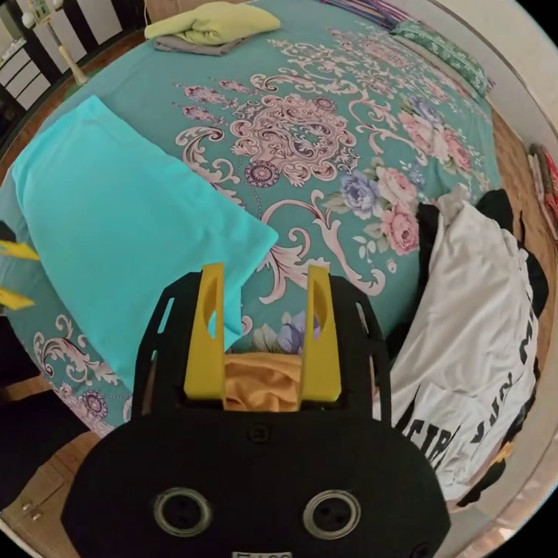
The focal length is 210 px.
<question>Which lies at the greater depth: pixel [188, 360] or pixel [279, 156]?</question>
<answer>Pixel [279, 156], it's more distant.</answer>
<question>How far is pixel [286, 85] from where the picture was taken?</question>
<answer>I'd say 321 millimeters.</answer>
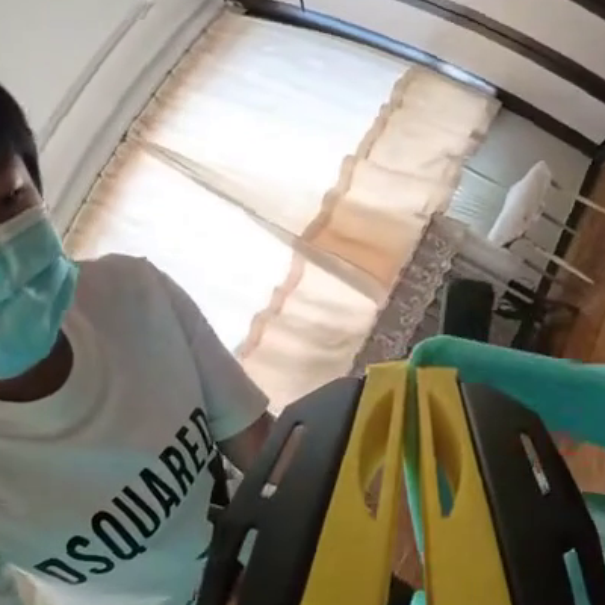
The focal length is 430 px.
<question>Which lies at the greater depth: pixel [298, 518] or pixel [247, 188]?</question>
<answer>Pixel [247, 188], it's more distant.</answer>
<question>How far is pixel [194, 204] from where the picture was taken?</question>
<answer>I'd say 2711 millimeters.</answer>
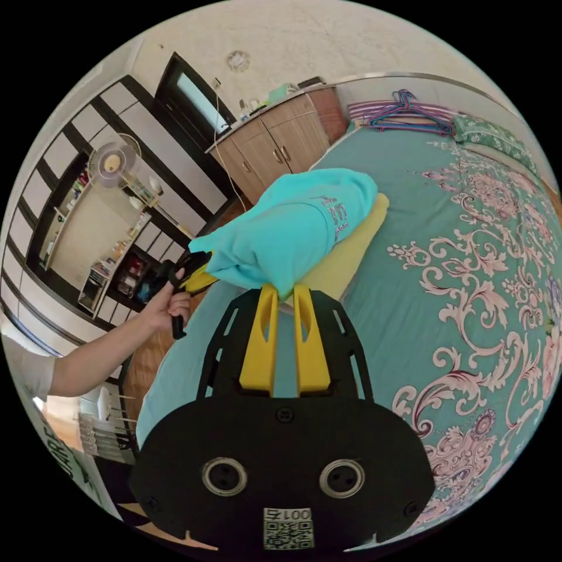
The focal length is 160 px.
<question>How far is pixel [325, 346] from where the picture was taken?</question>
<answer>I'd say 74 millimeters.</answer>
